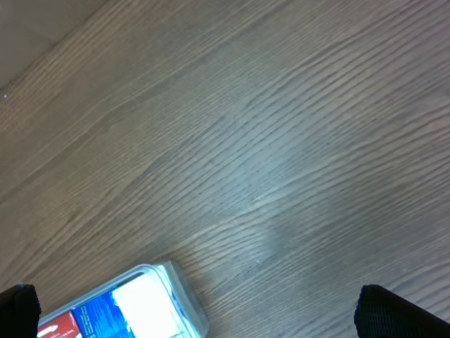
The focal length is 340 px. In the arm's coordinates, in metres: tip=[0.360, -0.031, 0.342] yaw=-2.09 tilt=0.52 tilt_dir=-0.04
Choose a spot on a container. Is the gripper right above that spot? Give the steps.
Container: pixel (135, 325)
Where the gripper would land: (263, 214)
Gap right in the image ≈ -0.160 m
Gap up in the image ≈ -0.142 m
Image right, in the arm's axes = (cos(yaw), sin(yaw)) = (cos(-2.09), sin(-2.09)) = (-0.496, -0.868)
Image up, in the arm's axes = (-sin(yaw), cos(yaw)) = (0.868, -0.496)
Move = gap right × image right + gap up × image up = -0.160 × (-0.496, -0.868) + (-0.142) × (0.868, -0.496) = (-0.044, 0.209) m
Goal = tip + move = (0.360, -0.031) + (-0.044, 0.209) = (0.316, 0.178) m
Distance to move = √((-0.044)² + 0.209²) = 0.214 m
Lined up (within 0.02 m)? 0.214 ≥ 0.02, so no
